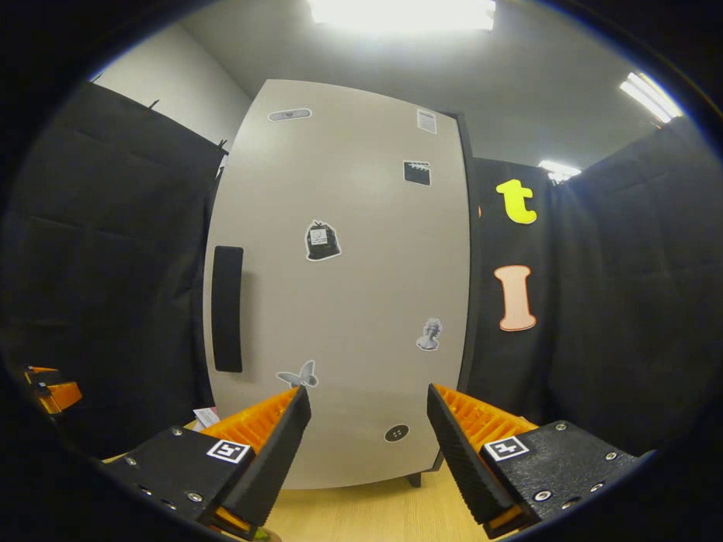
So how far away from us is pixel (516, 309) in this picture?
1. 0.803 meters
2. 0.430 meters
1
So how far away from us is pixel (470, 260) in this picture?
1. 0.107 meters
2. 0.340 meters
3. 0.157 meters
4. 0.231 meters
2
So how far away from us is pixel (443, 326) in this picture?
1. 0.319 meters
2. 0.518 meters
1
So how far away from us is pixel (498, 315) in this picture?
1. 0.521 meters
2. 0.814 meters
2
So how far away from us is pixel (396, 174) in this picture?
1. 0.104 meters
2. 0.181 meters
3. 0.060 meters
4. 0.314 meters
4
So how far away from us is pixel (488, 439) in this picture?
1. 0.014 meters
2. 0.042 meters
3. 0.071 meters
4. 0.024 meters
3
